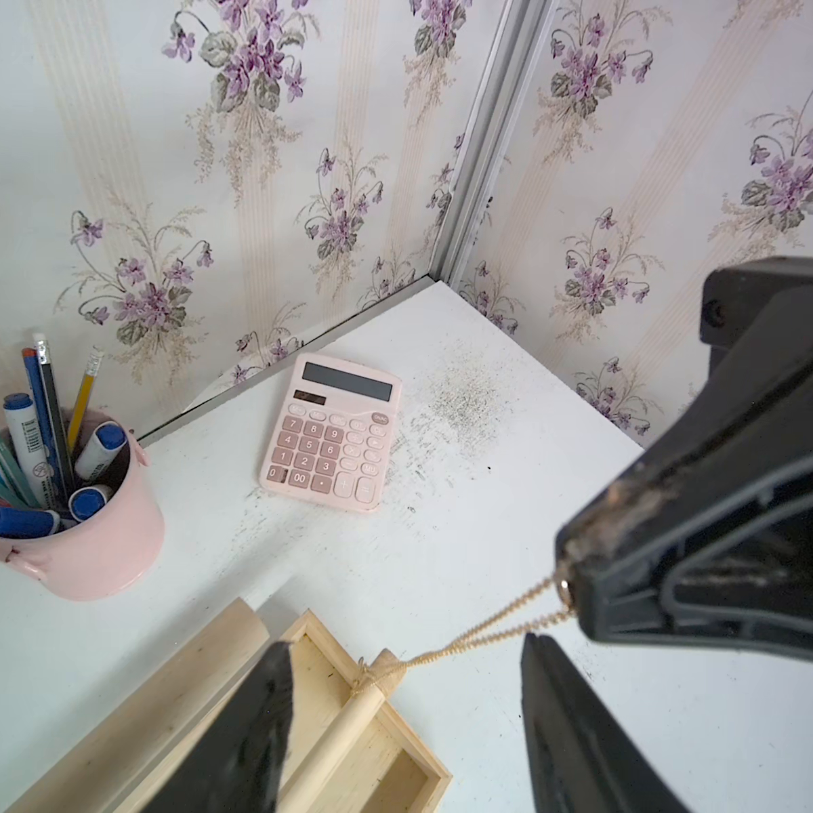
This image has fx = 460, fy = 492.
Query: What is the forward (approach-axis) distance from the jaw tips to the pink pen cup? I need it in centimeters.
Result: 16.8 cm
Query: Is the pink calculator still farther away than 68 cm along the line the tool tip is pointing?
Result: no
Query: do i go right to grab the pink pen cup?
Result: no
